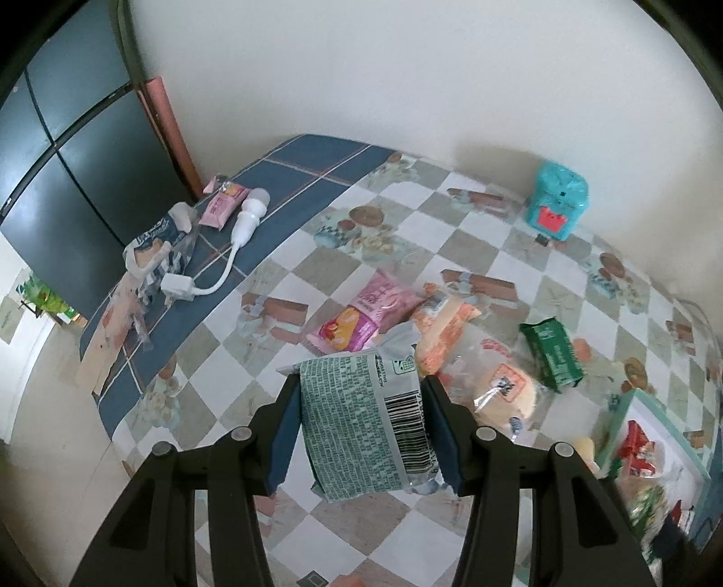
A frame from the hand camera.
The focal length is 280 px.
Range to the pink snack pack @ <362, 312>, in centimetres? Tell me briefly.
Answer:
Somewhere near 25.3 centimeters.
How far off is the spot at <327, 427> from whoever took this picture, in centimetres? Tell me briefly.
Answer:
Roughly 10.1 centimeters.
how far is it the dark blue cloth @ <289, 194> to the pale bun @ <502, 393>
Give it in centimetres. Tell me briefly.
Answer:
They're about 42.1 centimeters apart.
How much deeper does the reddish board @ <170, 131> sit in the image than the orange-and-white pack @ <445, 325>, in centimetres? Tell me briefly.
Answer:
64.7 centimeters.
How far is the pink snack pack @ <362, 312> from the green packet @ <554, 352>, in centimetres? Tell me briefly.
Answer:
About 19.4 centimeters.
How far is the spot at <402, 443> from where the picture was taken, in centimetres? Tell me briefly.
Answer:
Roughly 9.5 centimeters from the viewpoint.
how much further is the green packet @ <554, 352> than the teal-printed packet @ <357, 420> from the cam
Give it in centimetres. Tell me briefly.
Answer:
My estimate is 12.2 centimeters.
